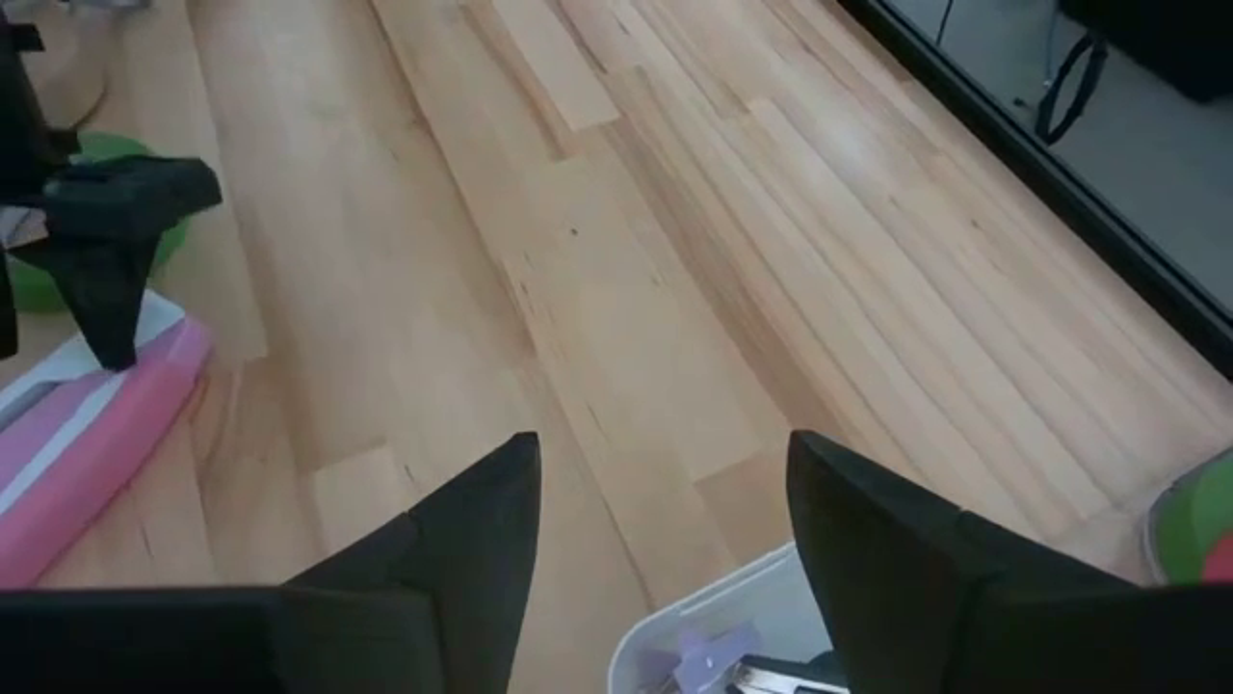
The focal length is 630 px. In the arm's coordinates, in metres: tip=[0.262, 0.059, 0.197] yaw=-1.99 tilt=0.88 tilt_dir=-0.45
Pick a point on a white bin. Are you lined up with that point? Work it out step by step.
White bin: at (760, 596)
Where the gripper would land if it went straight down: (616, 619)
Gap right in the picture ≈ 0.056 m
Gap up in the picture ≈ 0.002 m
Picture right, in the arm's axes = (cos(yaw), sin(yaw)) = (cos(-1.99), sin(-1.99)) = (-0.407, -0.913)
Picture up, in the arm's axes = (-sin(yaw), cos(yaw)) = (0.913, -0.407)
Move = gap right × picture right + gap up × picture up = 0.056 × (-0.407, -0.913) + 0.002 × (0.913, -0.407) = (-0.021, -0.052) m
New position = tip + move = (0.262, 0.059) + (-0.021, -0.052) = (0.241, 0.007) m
Distance to move = √((-0.021)² + (-0.052)²) = 0.056 m
Lined up (within 0.02 m)? 0.056 ≥ 0.02, so no
